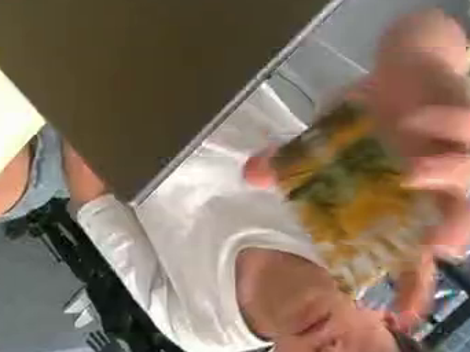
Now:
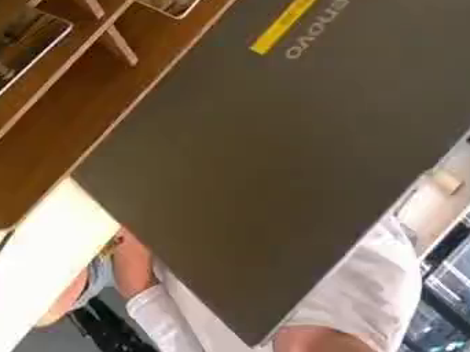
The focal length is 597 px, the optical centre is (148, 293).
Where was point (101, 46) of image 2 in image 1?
out of view
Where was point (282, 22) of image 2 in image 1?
out of view
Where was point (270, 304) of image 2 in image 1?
[146, 148]
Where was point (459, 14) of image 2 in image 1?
out of view
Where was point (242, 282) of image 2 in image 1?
[117, 123]
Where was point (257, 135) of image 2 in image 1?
out of view
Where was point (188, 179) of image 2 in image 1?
[70, 1]
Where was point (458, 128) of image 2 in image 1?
out of view
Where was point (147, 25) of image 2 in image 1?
out of view
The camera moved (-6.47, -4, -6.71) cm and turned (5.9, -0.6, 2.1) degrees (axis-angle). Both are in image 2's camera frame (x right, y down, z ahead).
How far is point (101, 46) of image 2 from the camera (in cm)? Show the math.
Same point in image 1: out of view, so can't triangulate
Estimated depth: about 26.5 cm
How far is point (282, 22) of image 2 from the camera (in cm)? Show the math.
Same point in image 1: out of view, so can't triangulate
Estimated depth: about 37.7 cm
